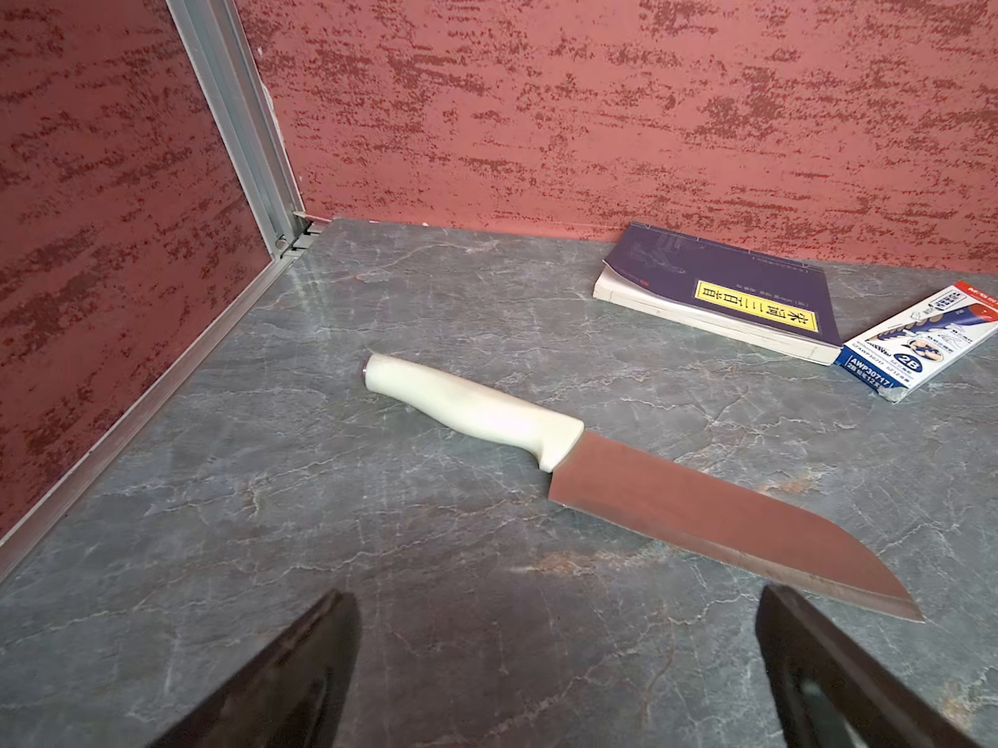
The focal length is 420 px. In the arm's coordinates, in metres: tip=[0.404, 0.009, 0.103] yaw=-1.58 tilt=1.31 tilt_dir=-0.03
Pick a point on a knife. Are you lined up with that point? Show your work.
Knife: pixel (660, 500)
Going straight down, the gripper lands at: (541, 710)
Offset right in the image: about 0.059 m
Offset up in the image: about 0.084 m
Image right, in the arm's axes = (cos(yaw), sin(yaw)) = (cos(-1.58), sin(-1.58)) = (-0.009, -1.000)
Image up, in the arm's axes = (-sin(yaw), cos(yaw)) = (1.000, -0.009)
Move = offset right * image right + offset up * image up = 0.059 * (-0.009, -1.000) + 0.084 * (1.000, -0.009) = (0.083, -0.060) m
Goal = tip + move = (0.404, 0.009) + (0.083, -0.060) = (0.487, -0.051) m
Length of the move = sqrt(0.083^2 + (-0.060)^2) = 0.102 m
Lined up (within 0.02 m)? 0.102 >= 0.02, so no
